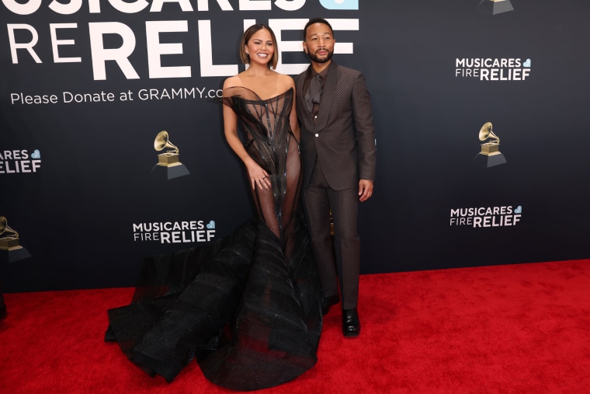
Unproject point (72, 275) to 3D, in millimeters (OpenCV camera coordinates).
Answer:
(-1654, 583, 3723)

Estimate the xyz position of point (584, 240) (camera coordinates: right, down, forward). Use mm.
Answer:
(2372, 357, 4105)

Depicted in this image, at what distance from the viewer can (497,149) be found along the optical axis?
3.84 metres

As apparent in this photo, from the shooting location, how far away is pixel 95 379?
2574mm

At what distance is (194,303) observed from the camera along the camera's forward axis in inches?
112

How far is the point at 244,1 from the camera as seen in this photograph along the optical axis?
11.1ft

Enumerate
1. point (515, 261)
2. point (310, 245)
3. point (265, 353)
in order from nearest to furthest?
point (265, 353)
point (310, 245)
point (515, 261)

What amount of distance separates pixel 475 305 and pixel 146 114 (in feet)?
8.48

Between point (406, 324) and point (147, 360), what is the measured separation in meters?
1.53

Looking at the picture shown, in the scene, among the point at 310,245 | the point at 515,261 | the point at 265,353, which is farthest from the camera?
the point at 515,261

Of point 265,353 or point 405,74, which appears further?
point 405,74

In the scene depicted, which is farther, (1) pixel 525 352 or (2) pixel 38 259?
(2) pixel 38 259

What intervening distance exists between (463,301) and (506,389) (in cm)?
99

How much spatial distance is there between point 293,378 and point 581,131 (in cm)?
299

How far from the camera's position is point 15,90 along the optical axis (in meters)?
3.36

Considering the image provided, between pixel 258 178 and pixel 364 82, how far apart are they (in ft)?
2.73

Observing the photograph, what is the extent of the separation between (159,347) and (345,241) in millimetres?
1205

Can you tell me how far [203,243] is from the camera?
3740 millimetres

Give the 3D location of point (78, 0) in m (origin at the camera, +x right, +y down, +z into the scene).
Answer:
(-1.42, -1.29, 3.29)

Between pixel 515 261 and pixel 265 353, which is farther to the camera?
pixel 515 261

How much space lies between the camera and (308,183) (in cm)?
308

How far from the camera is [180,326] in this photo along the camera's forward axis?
2697 millimetres

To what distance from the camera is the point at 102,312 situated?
3.36m
